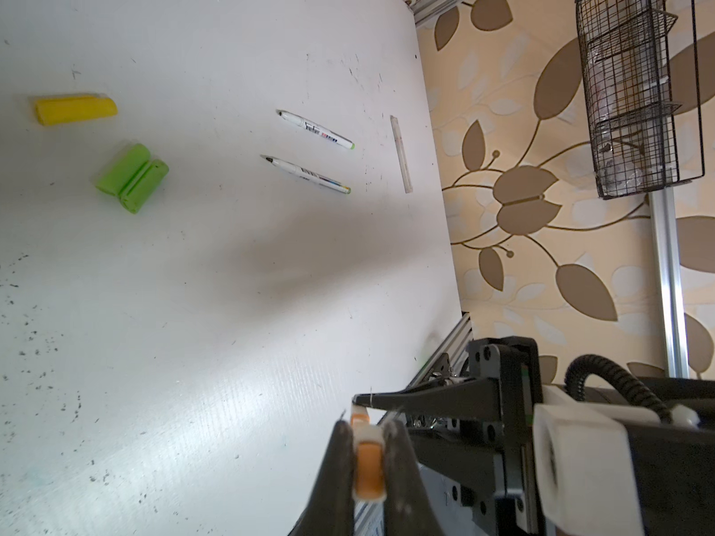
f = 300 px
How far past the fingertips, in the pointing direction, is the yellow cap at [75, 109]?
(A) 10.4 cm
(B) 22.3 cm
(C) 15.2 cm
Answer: (C) 15.2 cm
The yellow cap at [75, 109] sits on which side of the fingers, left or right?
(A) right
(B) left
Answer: (B) left
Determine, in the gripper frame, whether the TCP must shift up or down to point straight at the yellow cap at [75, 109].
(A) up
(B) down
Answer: (A) up
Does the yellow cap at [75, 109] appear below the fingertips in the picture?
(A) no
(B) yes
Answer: (A) no
